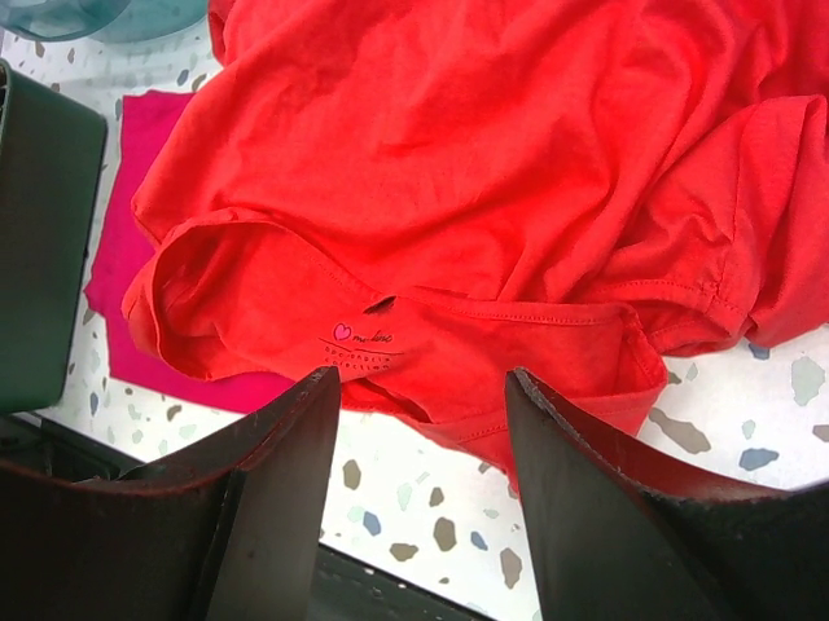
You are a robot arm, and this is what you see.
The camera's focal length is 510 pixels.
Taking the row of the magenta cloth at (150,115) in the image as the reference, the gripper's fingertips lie below it.
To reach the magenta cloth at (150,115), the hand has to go left.
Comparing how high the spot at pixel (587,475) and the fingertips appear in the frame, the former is lower.
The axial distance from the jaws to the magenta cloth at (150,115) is 30.8 cm.
